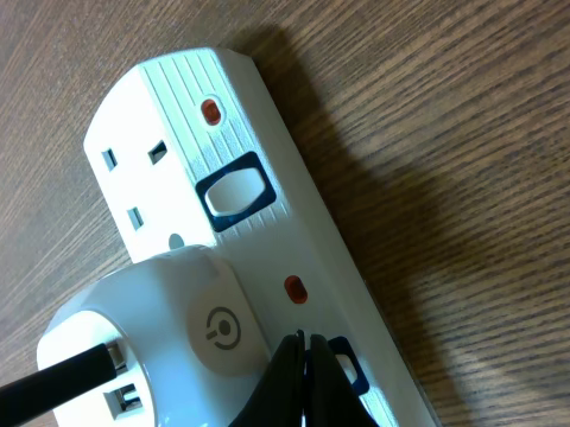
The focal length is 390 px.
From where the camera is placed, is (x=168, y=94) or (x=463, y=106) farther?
(x=168, y=94)

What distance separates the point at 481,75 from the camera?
0.281 feet

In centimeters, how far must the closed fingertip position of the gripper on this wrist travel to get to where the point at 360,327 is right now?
1.6

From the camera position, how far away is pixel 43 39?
0.189 metres

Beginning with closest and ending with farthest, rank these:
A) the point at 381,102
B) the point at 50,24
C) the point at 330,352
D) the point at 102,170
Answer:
1. the point at 330,352
2. the point at 381,102
3. the point at 102,170
4. the point at 50,24

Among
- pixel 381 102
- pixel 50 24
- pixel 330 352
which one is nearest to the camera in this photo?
pixel 330 352

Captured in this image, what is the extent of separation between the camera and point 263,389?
0.066m

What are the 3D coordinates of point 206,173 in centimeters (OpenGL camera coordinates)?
(-2.2, 1.1, -10.9)

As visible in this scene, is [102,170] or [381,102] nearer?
[381,102]

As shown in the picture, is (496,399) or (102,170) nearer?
(496,399)

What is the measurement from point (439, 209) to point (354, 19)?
0.055 metres

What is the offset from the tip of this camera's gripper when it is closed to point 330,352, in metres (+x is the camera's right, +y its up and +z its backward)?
(0.005, 0.005, 0.015)

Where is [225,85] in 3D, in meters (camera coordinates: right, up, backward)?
(-0.016, 0.035, -0.107)

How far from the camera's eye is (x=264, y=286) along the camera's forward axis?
0.103 m

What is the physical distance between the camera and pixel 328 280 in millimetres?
98

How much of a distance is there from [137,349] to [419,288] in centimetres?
7.1

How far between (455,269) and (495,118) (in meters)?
0.038

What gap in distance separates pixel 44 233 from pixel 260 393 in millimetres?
205

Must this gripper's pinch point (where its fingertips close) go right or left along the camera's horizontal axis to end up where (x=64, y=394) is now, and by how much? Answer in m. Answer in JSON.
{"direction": "left", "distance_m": 0.047}

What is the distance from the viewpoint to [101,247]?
19.1 cm

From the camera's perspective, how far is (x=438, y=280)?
9.9cm

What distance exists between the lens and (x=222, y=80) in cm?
10.7

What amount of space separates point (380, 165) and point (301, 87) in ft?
0.110

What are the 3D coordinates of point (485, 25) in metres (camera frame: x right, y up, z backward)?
(0.045, 0.042, -0.084)

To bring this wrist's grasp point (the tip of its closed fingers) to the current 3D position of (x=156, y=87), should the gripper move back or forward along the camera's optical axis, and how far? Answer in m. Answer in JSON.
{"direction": "forward", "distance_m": 0.019}

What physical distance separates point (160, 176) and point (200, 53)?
0.037 metres

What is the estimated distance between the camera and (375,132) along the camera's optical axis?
0.336 ft
